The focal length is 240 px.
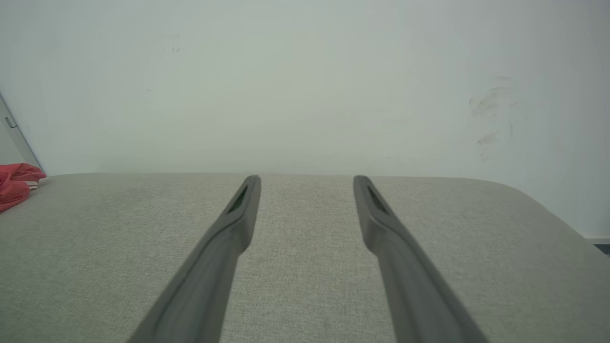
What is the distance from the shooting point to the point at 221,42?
526 mm

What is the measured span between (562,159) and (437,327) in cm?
78.4

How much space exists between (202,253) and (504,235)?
36.0cm

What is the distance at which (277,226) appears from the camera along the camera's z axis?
0.309m

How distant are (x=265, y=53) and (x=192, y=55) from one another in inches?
6.99

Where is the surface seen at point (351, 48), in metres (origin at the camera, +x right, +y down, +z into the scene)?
(0.104, -0.260, 0.502)

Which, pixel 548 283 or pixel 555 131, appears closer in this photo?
pixel 548 283

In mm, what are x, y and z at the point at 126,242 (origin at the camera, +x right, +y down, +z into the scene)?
(-227, 95, 290)

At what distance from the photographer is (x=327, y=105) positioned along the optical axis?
558 mm

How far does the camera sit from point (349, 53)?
19.94 inches

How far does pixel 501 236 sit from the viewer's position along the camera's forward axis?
28.4cm

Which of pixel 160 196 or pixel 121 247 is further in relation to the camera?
pixel 160 196

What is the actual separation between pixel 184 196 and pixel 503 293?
0.436m

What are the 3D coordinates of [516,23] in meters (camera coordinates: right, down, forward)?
(0.430, -0.294, 0.445)

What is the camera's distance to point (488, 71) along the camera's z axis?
1.602 ft

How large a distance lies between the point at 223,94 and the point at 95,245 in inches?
16.06

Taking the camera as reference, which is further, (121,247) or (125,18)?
(125,18)

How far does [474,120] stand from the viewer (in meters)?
0.533

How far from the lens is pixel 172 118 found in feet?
2.030

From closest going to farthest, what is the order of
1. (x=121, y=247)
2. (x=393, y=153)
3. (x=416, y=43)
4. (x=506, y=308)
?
(x=506, y=308) → (x=121, y=247) → (x=416, y=43) → (x=393, y=153)

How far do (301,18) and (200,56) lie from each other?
0.252m

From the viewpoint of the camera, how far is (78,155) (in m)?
0.714

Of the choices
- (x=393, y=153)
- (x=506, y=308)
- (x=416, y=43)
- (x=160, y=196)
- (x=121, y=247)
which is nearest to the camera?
(x=506, y=308)
